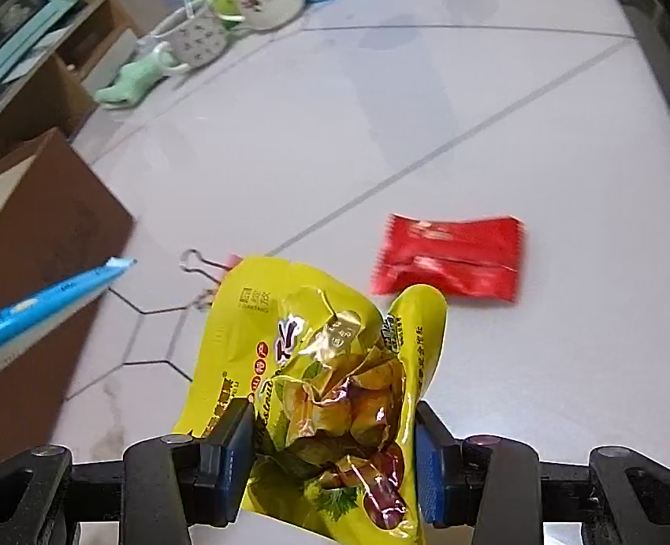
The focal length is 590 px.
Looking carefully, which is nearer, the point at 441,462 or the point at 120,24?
the point at 441,462

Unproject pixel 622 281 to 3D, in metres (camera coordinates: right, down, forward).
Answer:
(0.144, 0.004, 0.272)

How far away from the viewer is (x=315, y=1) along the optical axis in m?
0.68

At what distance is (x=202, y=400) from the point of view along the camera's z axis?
17.1 cm

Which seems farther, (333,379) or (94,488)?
(333,379)

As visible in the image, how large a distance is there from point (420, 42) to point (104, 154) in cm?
40.8

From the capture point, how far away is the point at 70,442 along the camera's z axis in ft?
1.22

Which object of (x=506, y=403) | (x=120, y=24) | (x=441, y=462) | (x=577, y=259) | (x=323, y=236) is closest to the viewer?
(x=441, y=462)

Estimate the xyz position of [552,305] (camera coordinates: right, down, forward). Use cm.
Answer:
(10.9, 1.7, 28.3)

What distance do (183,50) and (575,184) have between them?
0.54 metres

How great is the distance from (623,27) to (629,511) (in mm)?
439

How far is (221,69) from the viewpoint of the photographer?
0.67 m

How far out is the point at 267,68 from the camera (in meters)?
0.61

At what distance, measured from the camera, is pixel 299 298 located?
0.16m

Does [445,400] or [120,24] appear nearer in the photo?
[445,400]

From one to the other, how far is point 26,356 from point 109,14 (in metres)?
1.38

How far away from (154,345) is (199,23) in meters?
0.45

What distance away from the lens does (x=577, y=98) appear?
0.37 m

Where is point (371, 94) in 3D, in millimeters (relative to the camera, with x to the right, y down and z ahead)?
(31, -150, 481)

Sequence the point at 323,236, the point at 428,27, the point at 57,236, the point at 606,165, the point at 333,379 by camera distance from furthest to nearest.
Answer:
1. the point at 428,27
2. the point at 57,236
3. the point at 323,236
4. the point at 606,165
5. the point at 333,379

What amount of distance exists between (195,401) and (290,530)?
128 mm

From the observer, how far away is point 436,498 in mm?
94

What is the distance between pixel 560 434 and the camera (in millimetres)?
240
